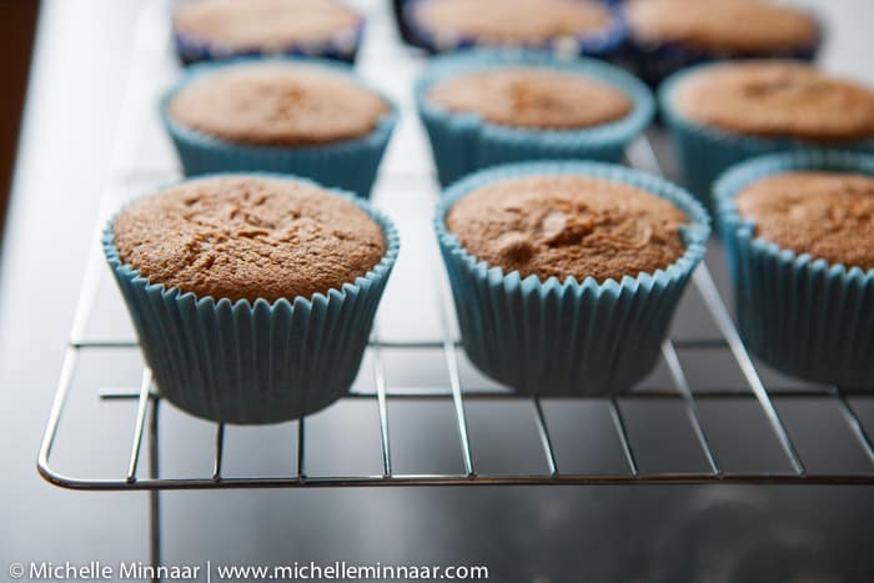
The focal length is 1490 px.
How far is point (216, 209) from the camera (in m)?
0.36
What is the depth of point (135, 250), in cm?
35.0
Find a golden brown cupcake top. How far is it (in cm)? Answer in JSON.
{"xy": [247, 239], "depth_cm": 35.2}
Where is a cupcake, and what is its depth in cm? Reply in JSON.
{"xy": [252, 292], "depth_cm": 33.6}
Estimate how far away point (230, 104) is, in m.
0.43
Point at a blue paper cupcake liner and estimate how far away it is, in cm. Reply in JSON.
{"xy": [255, 340], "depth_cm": 33.8}
